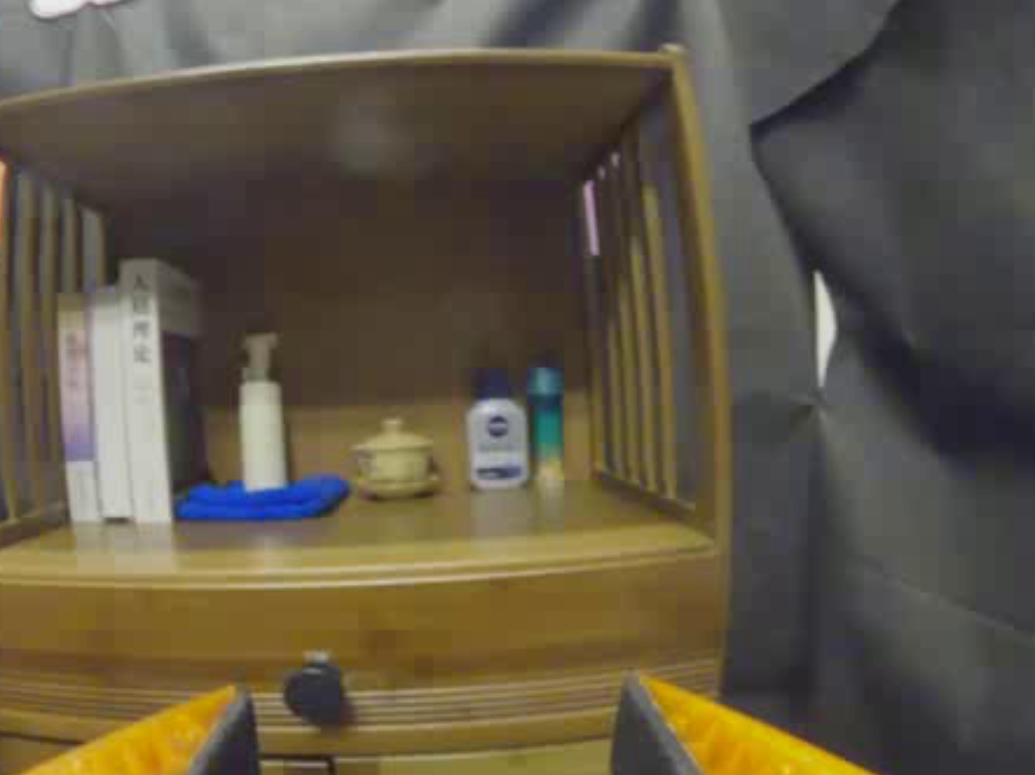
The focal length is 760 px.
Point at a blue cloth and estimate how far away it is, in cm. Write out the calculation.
Pixel: (314, 495)
Endpoints: (176, 508), (348, 493)
Span in the image = √((348 − 176)² + (508 − 493)²) = 173 px
True span ≈ 16.3 cm
Distance = focal length × true span / span in the image = 760 × 16.3 / 173 = 71.6 cm
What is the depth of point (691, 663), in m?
0.463
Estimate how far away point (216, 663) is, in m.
0.453
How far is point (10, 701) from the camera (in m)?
0.442
